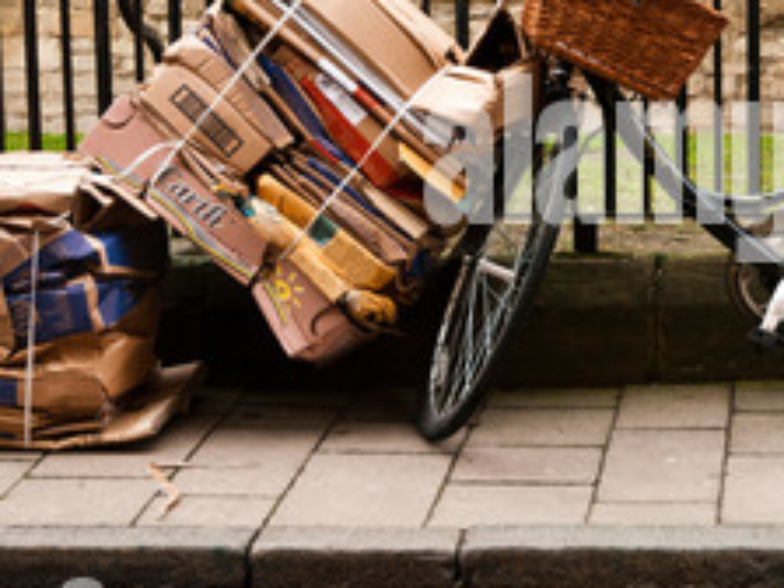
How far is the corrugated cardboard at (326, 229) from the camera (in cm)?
531.2
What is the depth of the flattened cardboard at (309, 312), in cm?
533.2
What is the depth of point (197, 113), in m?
5.34
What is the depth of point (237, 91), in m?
5.35
